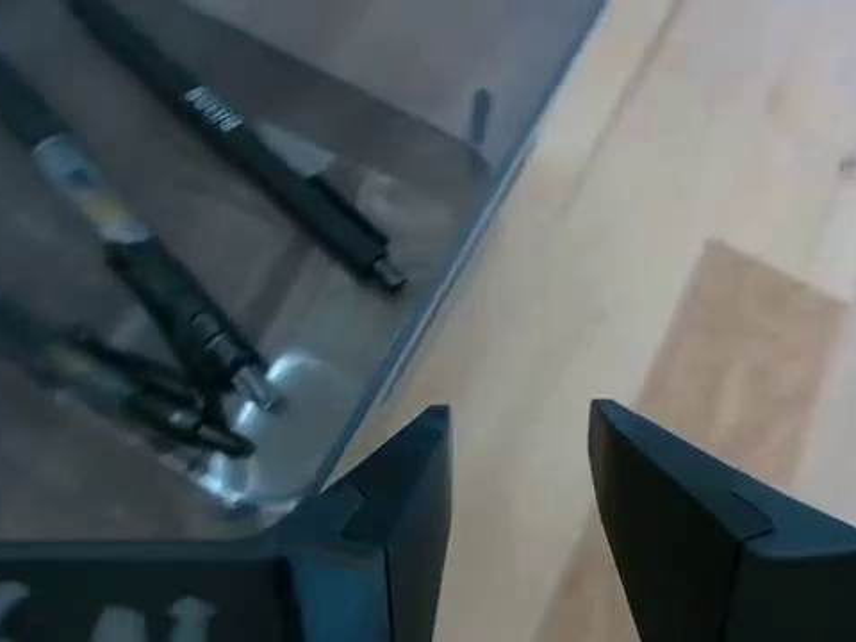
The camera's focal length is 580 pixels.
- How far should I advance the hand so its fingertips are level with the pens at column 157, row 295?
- approx. 1.8 in
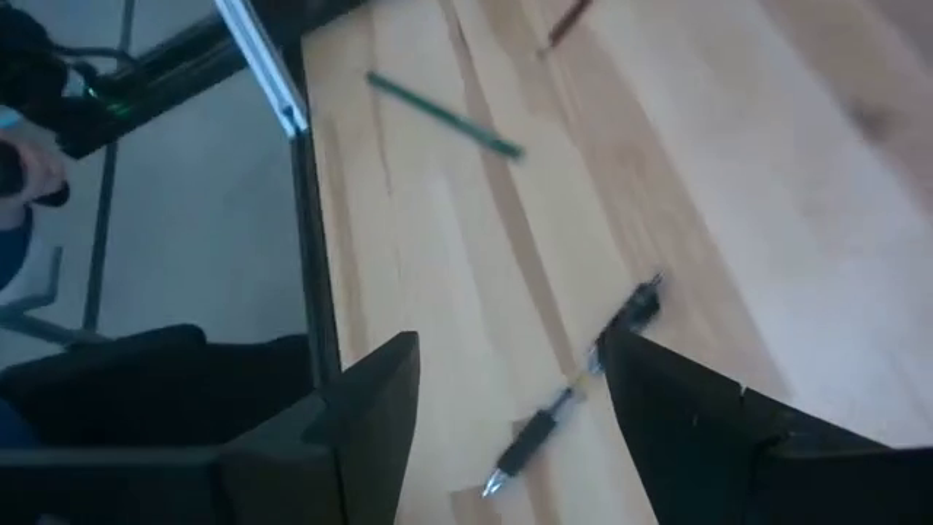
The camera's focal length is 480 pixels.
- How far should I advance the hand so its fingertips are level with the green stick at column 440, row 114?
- approx. 10.6 in
